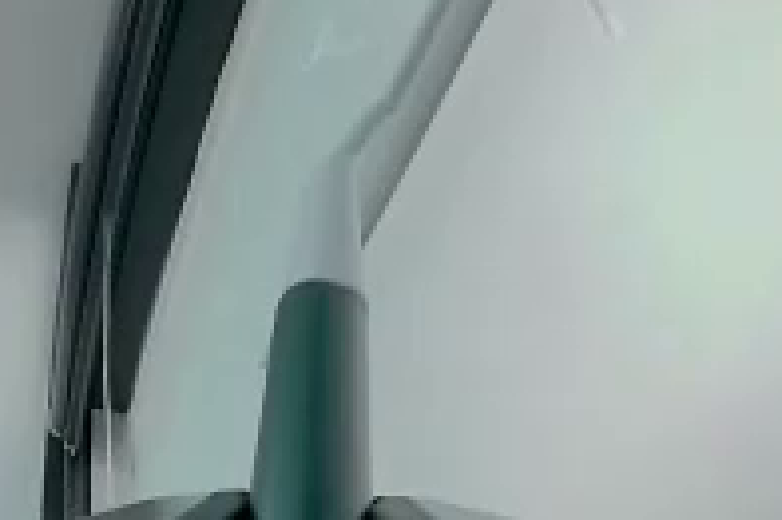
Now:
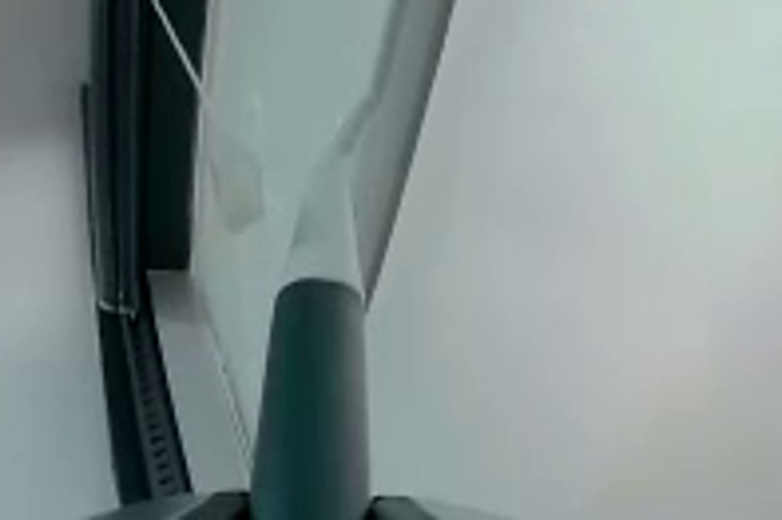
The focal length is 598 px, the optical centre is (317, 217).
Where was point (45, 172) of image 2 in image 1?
[31, 239]
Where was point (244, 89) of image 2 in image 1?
[183, 351]
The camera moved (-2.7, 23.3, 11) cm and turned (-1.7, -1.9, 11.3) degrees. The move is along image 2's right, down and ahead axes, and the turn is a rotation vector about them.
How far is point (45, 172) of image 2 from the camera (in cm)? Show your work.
Same point in image 1: (31, 239)
Lens distortion: too large to triangulate
Depth by eye ~ 101.7 cm
